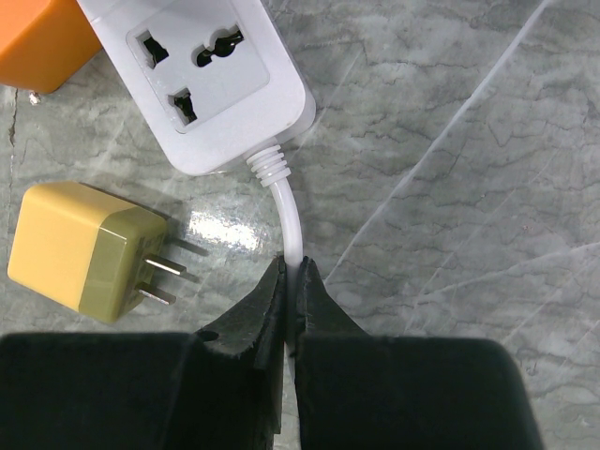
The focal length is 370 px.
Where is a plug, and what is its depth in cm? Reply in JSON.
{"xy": [86, 246], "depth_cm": 12.8}
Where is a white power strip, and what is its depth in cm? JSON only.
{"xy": [204, 66], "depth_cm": 11.0}
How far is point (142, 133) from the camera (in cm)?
14.6
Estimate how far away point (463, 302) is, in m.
0.15
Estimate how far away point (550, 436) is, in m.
0.16
